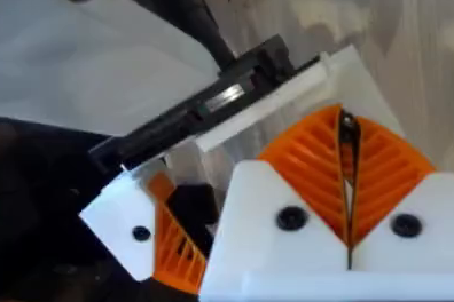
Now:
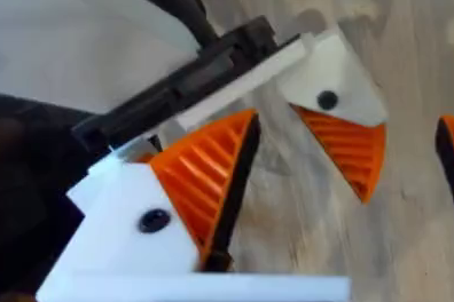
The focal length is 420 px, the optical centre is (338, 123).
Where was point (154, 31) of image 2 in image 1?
[177, 53]
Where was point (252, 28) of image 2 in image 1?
[271, 49]
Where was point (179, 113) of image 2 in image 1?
[198, 134]
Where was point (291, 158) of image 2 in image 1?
hidden
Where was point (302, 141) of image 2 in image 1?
hidden
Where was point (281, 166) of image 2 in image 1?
hidden
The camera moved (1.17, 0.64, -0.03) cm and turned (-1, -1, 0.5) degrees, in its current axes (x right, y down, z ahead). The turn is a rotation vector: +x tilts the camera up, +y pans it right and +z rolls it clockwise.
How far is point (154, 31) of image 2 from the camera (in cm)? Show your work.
In image 1: (177, 53)
Lens distortion: small
Corrected for the turn = (177, 53) rotated by (1, 1, -0.5) degrees = (184, 47)
Shift in x = 184 − 154 = 30 px
Pixels from centre = 184 − 338 = -154 px
Depth = (focal length × move right − pixels from centre × move ahead) ÷ shift = (420 × 1.17 − (-154) × (-0.03)) ÷ 30 = (491.4 − 4.62) ÷ 30 = 486.78 ÷ 30 = 16.2 cm
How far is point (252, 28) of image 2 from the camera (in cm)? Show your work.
In image 1: (271, 49)
Lens distortion: small
Corrected for the turn = (271, 49) rotated by (1, 1, -0.5) degrees = (278, 42)
Shift in x = 278 − 252 = 26 px
Pixels from centre = 278 − 338 = -60 px
Depth = (focal length × move right − pixels from centre × move ahead) ÷ shift = (420 × 1.17 − (-60) × (-0.03)) ÷ 26 = (491.4 − 1.8) ÷ 26 = 489.6 ÷ 26 = 18.8 cm
